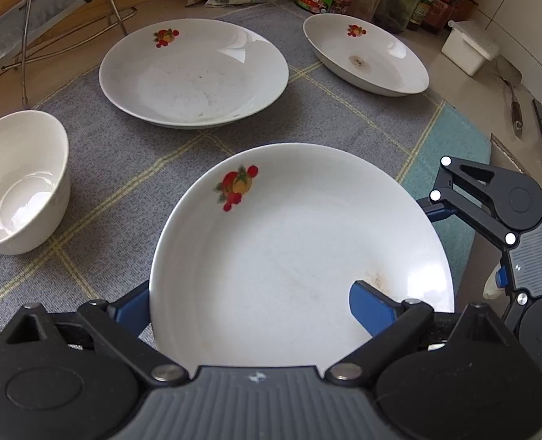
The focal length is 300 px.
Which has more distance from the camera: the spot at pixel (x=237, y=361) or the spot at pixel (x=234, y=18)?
spot at pixel (x=234, y=18)
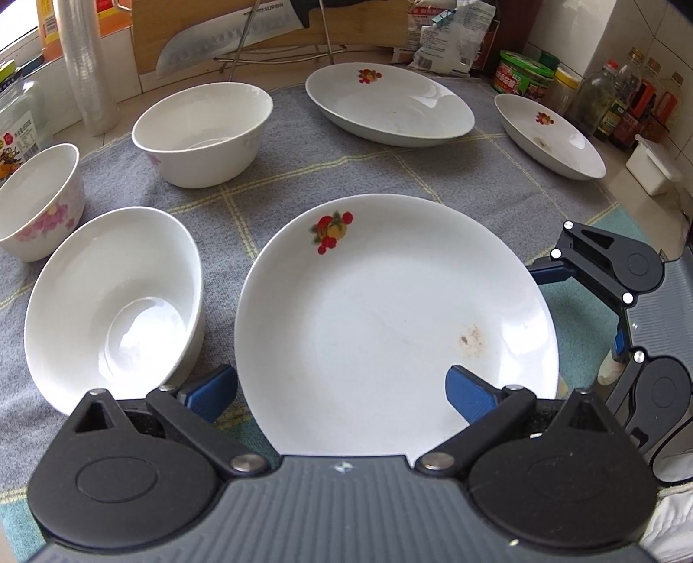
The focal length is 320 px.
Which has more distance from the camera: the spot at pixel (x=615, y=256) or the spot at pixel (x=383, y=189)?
spot at pixel (x=383, y=189)
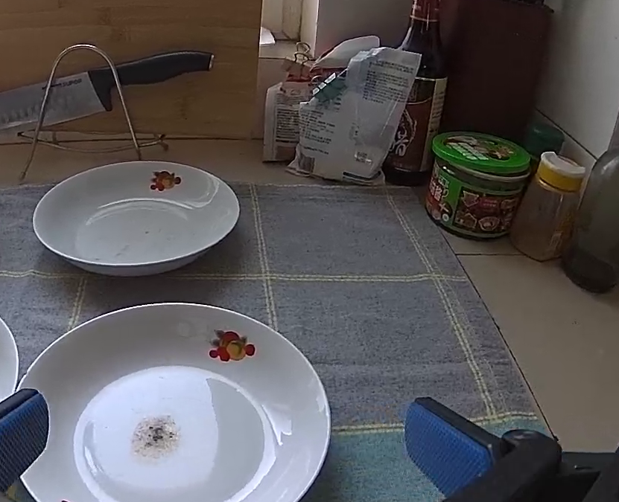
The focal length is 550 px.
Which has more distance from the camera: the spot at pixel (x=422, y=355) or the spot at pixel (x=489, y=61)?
spot at pixel (x=489, y=61)
